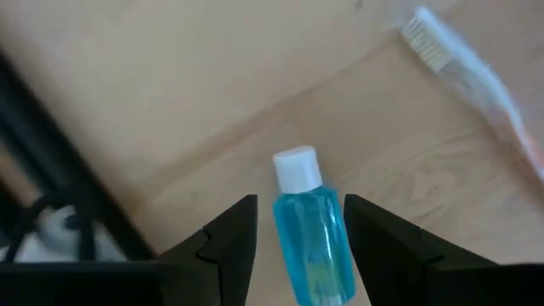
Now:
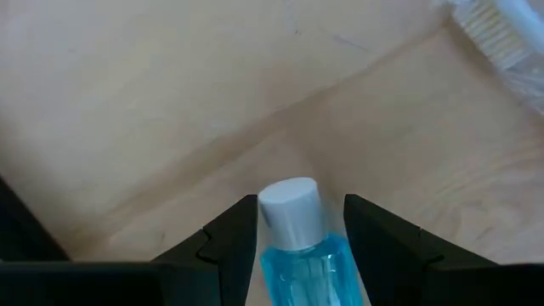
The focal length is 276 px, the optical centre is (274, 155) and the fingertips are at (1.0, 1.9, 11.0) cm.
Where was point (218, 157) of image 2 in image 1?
[236, 136]
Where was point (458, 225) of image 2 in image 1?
[413, 185]
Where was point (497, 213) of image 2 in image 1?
[440, 177]
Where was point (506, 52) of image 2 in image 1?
[436, 58]
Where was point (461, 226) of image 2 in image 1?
[416, 186]
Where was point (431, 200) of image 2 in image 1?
[392, 166]
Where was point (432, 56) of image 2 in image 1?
[388, 63]
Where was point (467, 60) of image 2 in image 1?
[412, 66]
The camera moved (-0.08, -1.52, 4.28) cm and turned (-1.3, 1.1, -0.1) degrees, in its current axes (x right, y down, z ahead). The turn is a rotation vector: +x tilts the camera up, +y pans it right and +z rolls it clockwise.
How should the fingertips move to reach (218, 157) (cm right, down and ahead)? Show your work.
Match in image 1: (236, 136)
Lens distortion: small
With the camera's turn undone = (236, 136) rotated by (1.3, -1.1, 0.1) degrees = (231, 130)
Shift in y = 130 - 157 = -27 px
Pixels from centre = 130 - 155 = -25 px
Depth = (focal length * move down - pixels from centre * move ahead) / shift = (276 * (-1.52) - (-25) * 4.28) / (-27) = (-419.52 - (-107)) / (-27) = -312.52 / (-27) = 11.6 cm
Right of the camera = (x - centre x) * depth / focal length = (218 - 274) * 11.6 / 276 = -2.4 cm
Down from the camera = (y - centre y) * depth / focal length = (157 - 155) * 11.6 / 276 = 0.1 cm
Offset = (right, down, depth) - fingertips = (-2.4, 0.1, 11.6) - (1.0, 1.9, 11.0) = (-3.4, -1.8, 0.6) cm
Is that point where the fingertips would close? maybe
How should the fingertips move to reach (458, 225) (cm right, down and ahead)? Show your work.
Match in image 1: (413, 185)
Lens distortion: small
With the camera's turn undone = (413, 185) rotated by (1.3, -1.1, 0.1) degrees = (406, 179)
Shift in x = 406 - 458 = -52 px
Pixels from centre = 406 - 274 = 132 px
Depth = (focal length * move right - pixels from centre * move ahead) / shift = (276 * (-0.08) - 132 * 4.28) / (-52) = (-22.08 - 564.96) / (-52) = -587.04 / (-52) = 11.3 cm
Right of the camera = (x - centre x) * depth / focal length = (458 - 274) * 11.3 / 276 = 7.5 cm
Down from the camera = (y - centre y) * depth / focal length = (225 - 155) * 11.3 / 276 = 2.9 cm
Offset = (right, down, depth) - fingertips = (7.5, 2.9, 11.3) - (1.0, 1.9, 11.0) = (6.5, 1.0, 0.3) cm
Is that point where the fingertips would close? no
